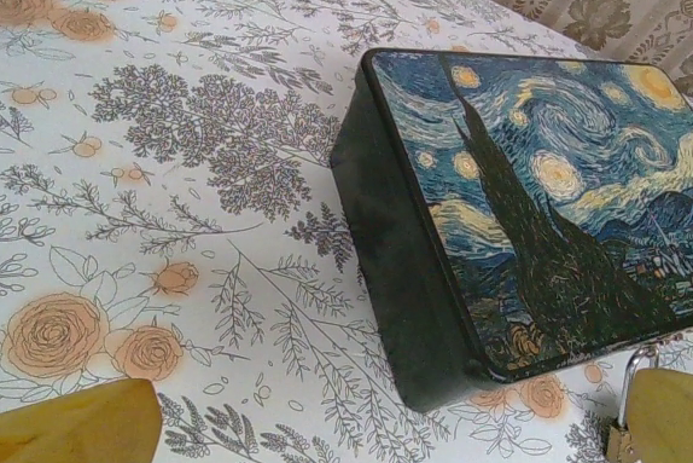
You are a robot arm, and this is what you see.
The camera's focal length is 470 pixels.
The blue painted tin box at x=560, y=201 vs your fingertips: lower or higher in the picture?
higher
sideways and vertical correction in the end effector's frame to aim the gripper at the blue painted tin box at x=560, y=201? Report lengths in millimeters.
right: 88 millimeters, down: 21 millimeters
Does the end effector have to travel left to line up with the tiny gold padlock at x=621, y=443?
no
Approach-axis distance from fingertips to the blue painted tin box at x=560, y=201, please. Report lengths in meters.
0.150 meters
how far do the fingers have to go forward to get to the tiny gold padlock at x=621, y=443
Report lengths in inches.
4.4 inches
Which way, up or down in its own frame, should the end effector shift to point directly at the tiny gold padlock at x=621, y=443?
down
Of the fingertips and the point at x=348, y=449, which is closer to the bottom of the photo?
the point at x=348, y=449
